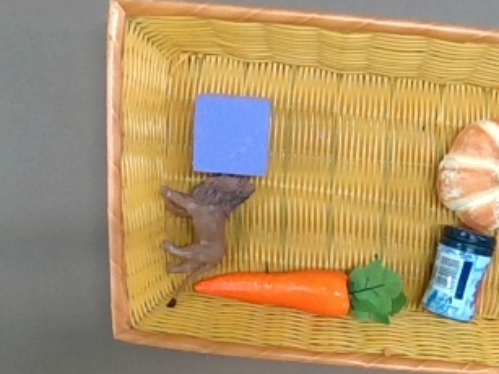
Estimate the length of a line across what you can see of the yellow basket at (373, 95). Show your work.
True size ~ 28.4 cm
Opposite edges: (327, 362), (357, 18)
Size in pixels = sqrt((357 - 327)**2 + (362 - 18)**2) = 345 px
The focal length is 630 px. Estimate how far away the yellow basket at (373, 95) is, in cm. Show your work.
Distance = focal length * true size / size in pixels = 630 * 28.4 / 345 = 51.9 cm
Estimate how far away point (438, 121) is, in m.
0.56
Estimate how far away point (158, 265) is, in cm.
56.9
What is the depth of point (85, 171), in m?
0.58
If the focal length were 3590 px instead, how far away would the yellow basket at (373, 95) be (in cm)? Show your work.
Distance = focal length * true size / size in pixels = 3590 * 28.4 / 345 = 295.5 cm
